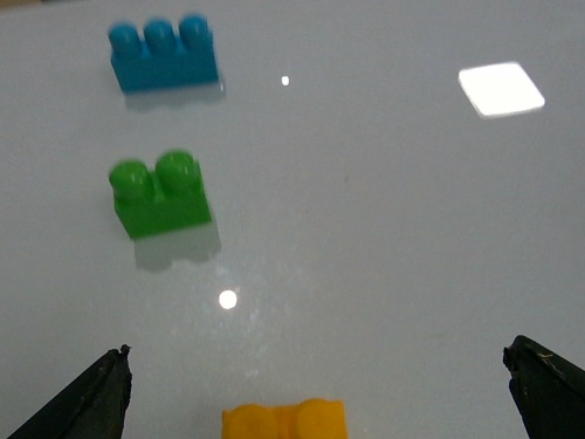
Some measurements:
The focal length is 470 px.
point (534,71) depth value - 45.8 centimeters.
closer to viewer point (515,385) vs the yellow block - Point (515,385).
